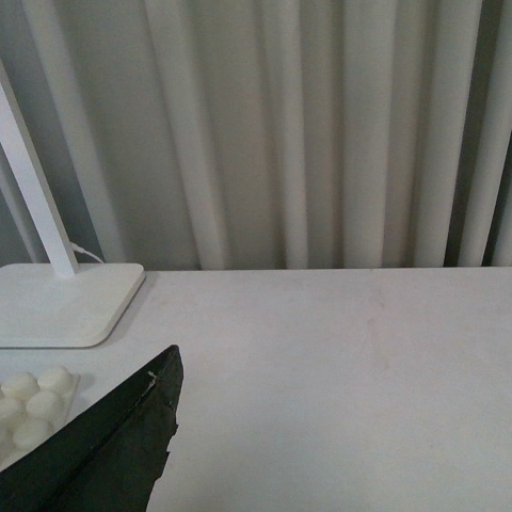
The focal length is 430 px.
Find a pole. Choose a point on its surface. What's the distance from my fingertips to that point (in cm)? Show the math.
Where the fingertips would meet: pixel (346, 356), depth ≈ 10.0 cm
Pole: pixel (19, 160), depth ≈ 46.3 cm
Ahead = object depth - fingertip depth = 46.3 - 10.0 = 36.3 cm
Right of the fingertips ≈ -33.1 cm
Down from the fingertips ≈ -13.3 cm
Total distance = √(ahead² + right² + down²) = √(36.3² + (-33.1)² + (-13.3)²) = 50.9 cm
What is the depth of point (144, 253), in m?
0.67
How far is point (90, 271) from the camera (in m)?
0.57
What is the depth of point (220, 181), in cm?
59.7
